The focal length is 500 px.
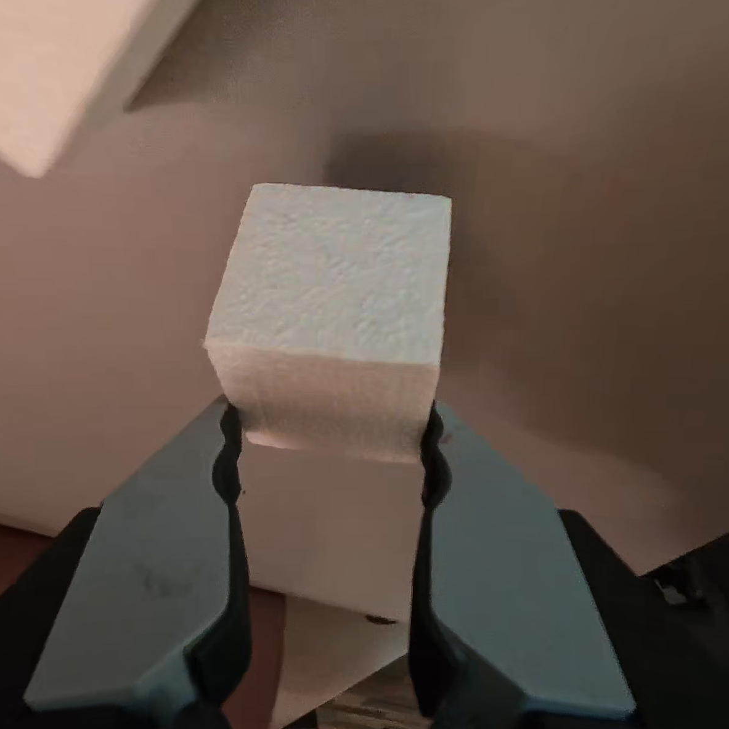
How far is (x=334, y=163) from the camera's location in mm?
156

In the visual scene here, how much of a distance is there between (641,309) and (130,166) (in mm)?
173

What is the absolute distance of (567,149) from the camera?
15.4 cm

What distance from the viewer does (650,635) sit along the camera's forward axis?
0.220 feet

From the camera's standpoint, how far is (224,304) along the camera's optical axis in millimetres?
108

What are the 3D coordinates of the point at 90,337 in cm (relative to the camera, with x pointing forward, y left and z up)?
(19.3, 10.9, 0.9)

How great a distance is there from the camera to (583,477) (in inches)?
9.52

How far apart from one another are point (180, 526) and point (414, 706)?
379.1 centimetres

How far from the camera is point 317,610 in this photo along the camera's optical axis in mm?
419

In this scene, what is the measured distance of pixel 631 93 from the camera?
0.147 metres

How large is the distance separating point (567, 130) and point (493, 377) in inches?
3.39

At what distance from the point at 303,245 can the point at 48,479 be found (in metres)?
0.225

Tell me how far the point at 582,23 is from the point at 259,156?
0.283ft

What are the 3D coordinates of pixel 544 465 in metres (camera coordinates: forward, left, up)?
(0.237, -0.084, -0.051)

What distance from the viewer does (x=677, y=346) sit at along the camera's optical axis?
0.195 m

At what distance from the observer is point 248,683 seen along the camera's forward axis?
0.981 feet

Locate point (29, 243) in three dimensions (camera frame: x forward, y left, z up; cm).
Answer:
(17.0, 11.5, 3.9)
